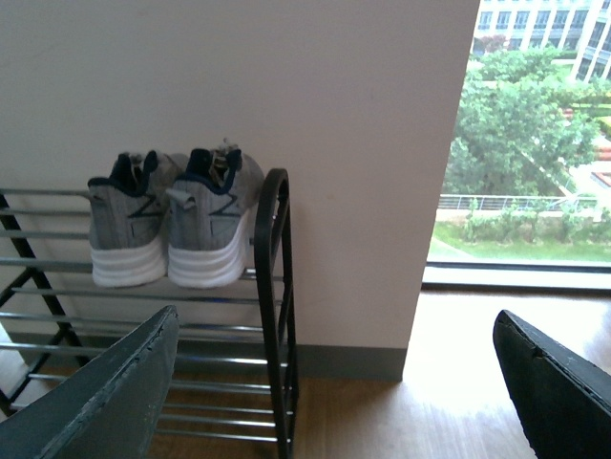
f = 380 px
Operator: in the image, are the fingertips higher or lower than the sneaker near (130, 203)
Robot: Lower
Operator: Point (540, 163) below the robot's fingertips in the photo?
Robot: No
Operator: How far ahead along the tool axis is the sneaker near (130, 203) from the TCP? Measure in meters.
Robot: 0.256 m
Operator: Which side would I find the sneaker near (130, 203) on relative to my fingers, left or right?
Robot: Left
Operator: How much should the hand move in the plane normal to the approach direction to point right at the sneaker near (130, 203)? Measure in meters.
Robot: Left 0.179 m, then down 0.088 m
